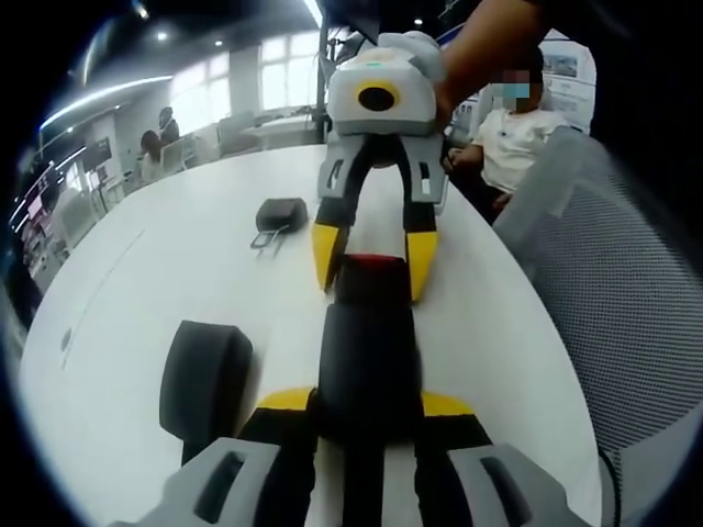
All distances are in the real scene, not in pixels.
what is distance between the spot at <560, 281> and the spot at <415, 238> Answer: Best guess: 18.4 centimeters.
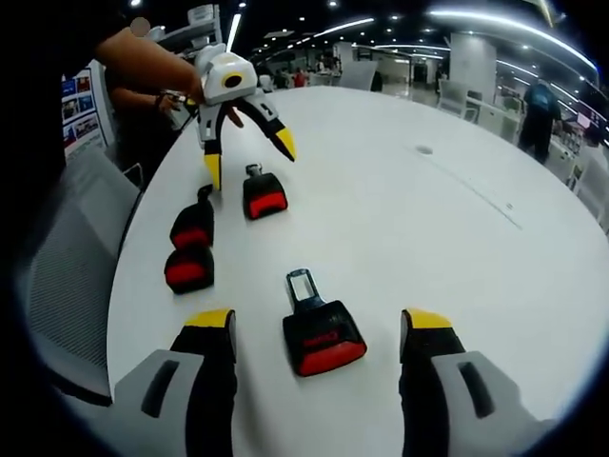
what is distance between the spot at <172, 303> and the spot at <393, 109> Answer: Best guess: 87.6 centimeters.
